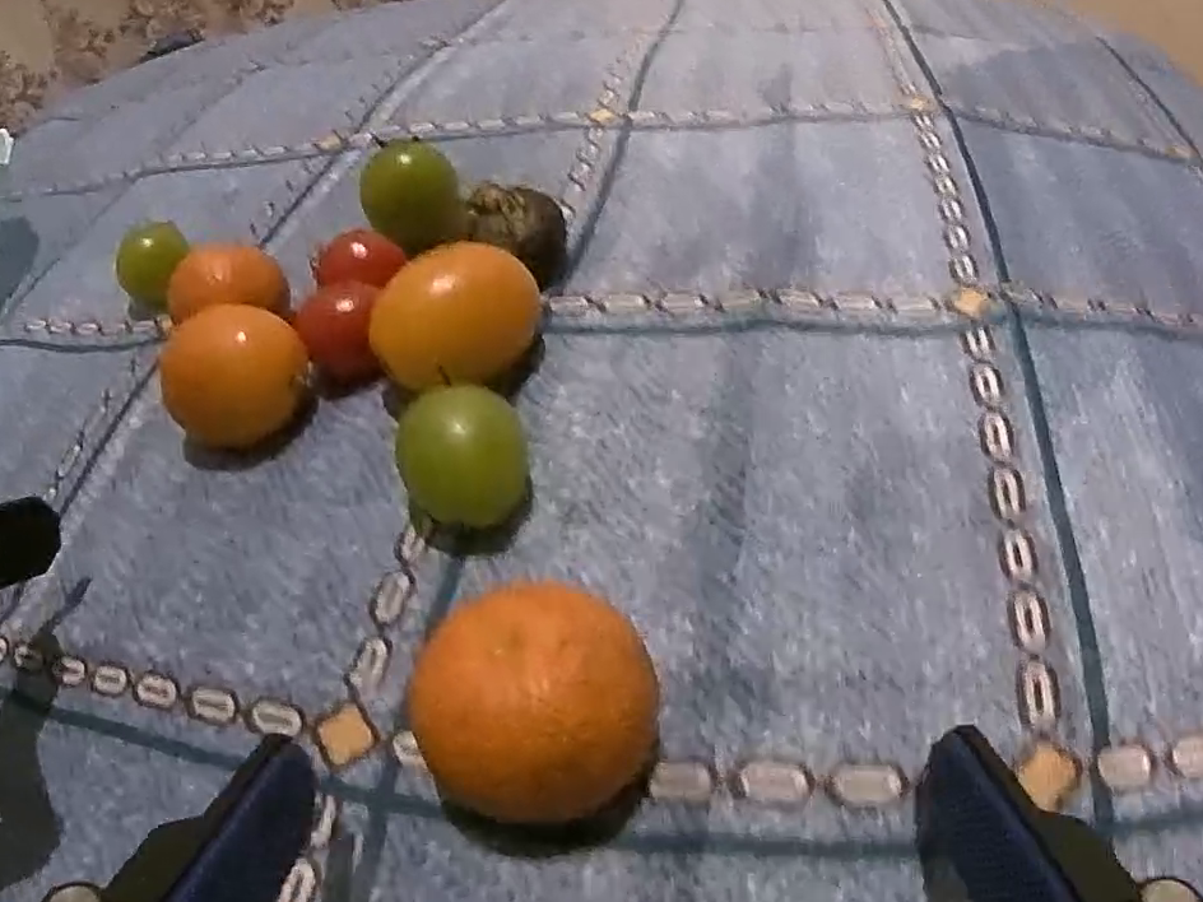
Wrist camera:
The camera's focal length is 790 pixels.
Tell me how wide the green tomato at (460, 450) is. No need to be exact.
1 inch

Checking: how far is the cloth at (948, 386) from the orange at (532, 697)? No need to be exact.
5 inches

How about the orange at (532, 697), does it exceed 0.9 inches across?
yes

I want the one farther from the camera, the orange at (532, 697) or the green tomato at (460, 450).
the green tomato

Distance of the cloth at (948, 386) from the lens? No need to be exact.
7 inches

